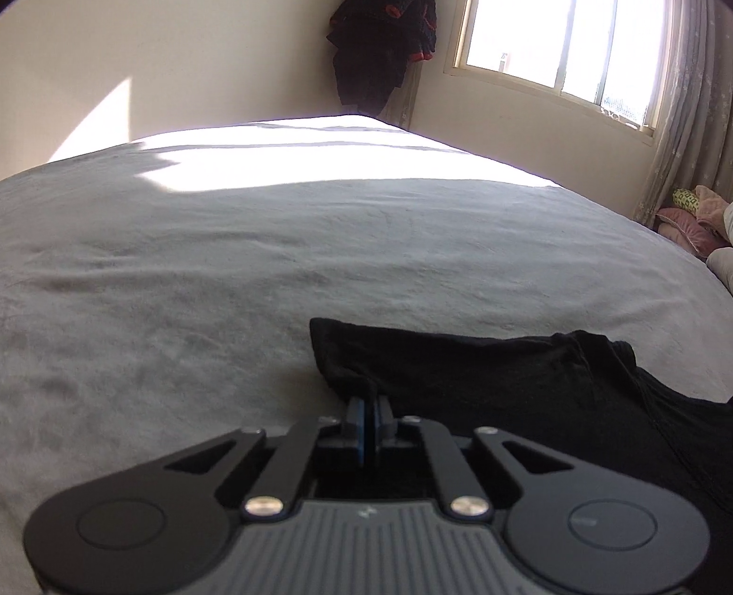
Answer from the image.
From where the picture was taken, pixel 196,319 is about 19 centimeters away.
The depth of pixel 369,287 is 25 centimeters.
Out of pixel 345,465 and pixel 271,248, closest to the camera is pixel 345,465.
The range from the camera to pixel 187,296 is 21 centimeters.
Measured from the camera, pixel 149,310 is 19 centimeters away.
By my estimate, pixel 433,354 is 18 centimeters from the camera.
